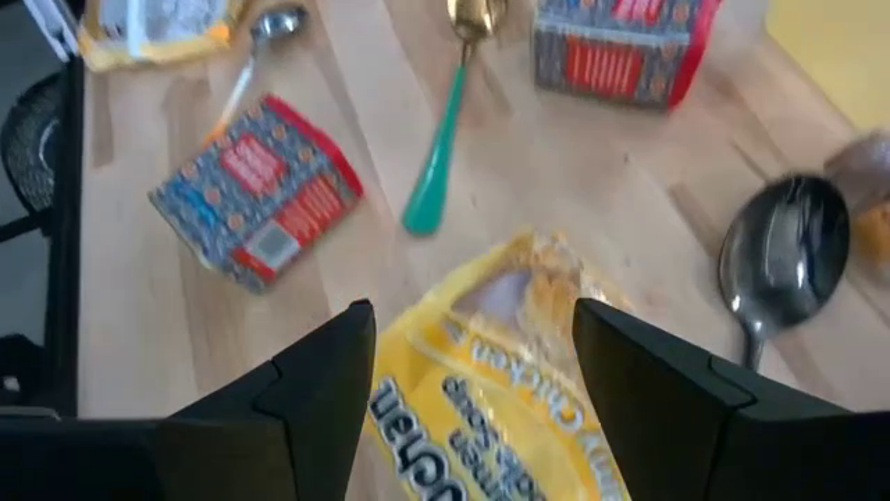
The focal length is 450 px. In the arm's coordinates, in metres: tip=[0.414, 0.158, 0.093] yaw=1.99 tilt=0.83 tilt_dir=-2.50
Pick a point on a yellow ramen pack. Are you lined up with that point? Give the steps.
Yellow ramen pack: pixel (495, 383)
Where the gripper would land, going straight down: (512, 371)
Offset right in the picture ≈ -0.006 m
Offset up in the picture ≈ -0.004 m
Picture right, in the arm's axes = (cos(yaw), sin(yaw)) = (cos(1.99), sin(1.99)) = (-0.407, 0.913)
Picture up, in the arm's axes = (-sin(yaw), cos(yaw)) = (-0.913, -0.407)
Move = offset right × picture right + offset up × picture up = -0.006 × (-0.407, 0.913) + (-0.004) × (-0.913, -0.407) = (0.006, -0.004) m
Target = tip + move = (0.414, 0.158) + (0.006, -0.004) = (0.420, 0.154) m
Distance to move = √(0.006² + (-0.004)²) = 0.007 m
Lined up (within 0.02 m)? 0.007 < 0.02, so yes
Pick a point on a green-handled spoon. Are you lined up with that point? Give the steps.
Green-handled spoon: pixel (444, 139)
Where the gripper would land, going straight down: (512, 371)
Offset right in the picture ≈ -0.033 m
Offset up in the picture ≈ 0.137 m
Picture right, in the arm's axes = (cos(yaw), sin(yaw)) = (cos(1.99), sin(1.99)) = (-0.407, 0.913)
Picture up, in the arm's axes = (-sin(yaw), cos(yaw)) = (-0.913, -0.407)
Move = offset right × picture right + offset up × picture up = -0.033 × (-0.407, 0.913) + 0.137 × (-0.913, -0.407) = (-0.112, -0.086) m
Target = tip + move = (0.414, 0.158) + (-0.112, -0.086) = (0.302, 0.072) m
Distance to move = √((-0.112)² + (-0.086)²) = 0.141 m
Lined up (within 0.02 m)? 0.141 ≥ 0.02, so no
